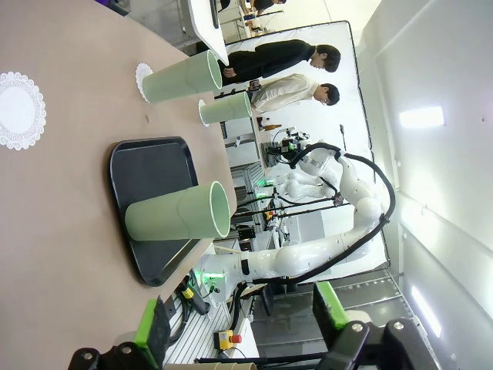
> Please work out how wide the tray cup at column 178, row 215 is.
About 7.2 centimeters across.
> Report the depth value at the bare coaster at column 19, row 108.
Estimated at 23.7 centimeters.
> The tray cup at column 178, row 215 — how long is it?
17.0 centimeters.
